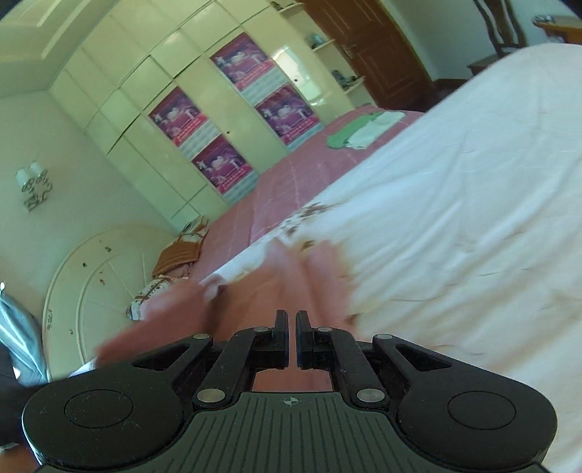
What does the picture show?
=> A tilted view of a bedroom, with a black gripper in front of a white sheet and a heap of pinkish fabric.
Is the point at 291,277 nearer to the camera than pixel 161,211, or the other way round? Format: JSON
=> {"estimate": "point at 291,277"}
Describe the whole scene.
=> The camera is tilted, looking over a black gripper at a pale patterned sheet with pinkish fabric heaped on it. Behind are cream wall panels decorated with purple and pink pictures, along with a brown wooden door and some small shelves. A light fixture hangs on the pale wall at the left, and part of a dark wooden chair shows at the top right.
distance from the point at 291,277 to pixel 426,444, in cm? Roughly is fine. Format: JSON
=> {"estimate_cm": 26}
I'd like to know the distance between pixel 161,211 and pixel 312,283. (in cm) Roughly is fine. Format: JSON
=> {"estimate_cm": 253}
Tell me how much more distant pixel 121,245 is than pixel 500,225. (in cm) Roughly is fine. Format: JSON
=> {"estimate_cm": 154}
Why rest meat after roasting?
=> Resting helps the meat keep more of its juices when it is cut.
